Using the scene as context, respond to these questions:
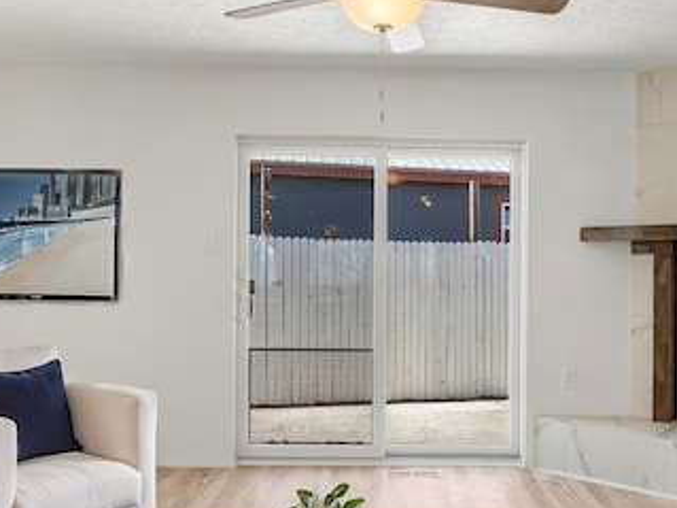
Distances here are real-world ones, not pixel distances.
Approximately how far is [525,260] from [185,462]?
93.2 inches

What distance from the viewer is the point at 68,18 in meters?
4.13

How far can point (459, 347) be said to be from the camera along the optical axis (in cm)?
510

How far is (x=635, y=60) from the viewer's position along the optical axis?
4.55 metres

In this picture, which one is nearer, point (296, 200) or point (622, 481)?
point (622, 481)

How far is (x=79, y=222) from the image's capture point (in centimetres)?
502

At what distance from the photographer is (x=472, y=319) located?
5.10m

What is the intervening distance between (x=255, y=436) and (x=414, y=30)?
114 inches

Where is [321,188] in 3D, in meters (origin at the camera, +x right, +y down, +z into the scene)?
(-0.10, -0.41, 5.09)

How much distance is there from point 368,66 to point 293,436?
229 centimetres

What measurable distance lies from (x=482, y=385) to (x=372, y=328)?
0.80 m

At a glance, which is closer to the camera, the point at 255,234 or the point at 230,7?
the point at 230,7

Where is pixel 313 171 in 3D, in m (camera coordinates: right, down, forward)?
(-0.15, -0.51, 5.10)

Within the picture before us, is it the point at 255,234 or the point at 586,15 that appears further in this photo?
the point at 255,234

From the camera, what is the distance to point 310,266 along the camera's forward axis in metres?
5.08

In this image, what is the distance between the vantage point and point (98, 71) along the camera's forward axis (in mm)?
5057

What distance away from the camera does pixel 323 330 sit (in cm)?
506

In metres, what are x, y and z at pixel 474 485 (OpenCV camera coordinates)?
(0.76, 1.29, 4.46)

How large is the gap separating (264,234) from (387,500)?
1815 millimetres

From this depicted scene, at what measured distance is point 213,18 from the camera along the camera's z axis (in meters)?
4.05

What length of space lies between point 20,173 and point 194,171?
103 centimetres
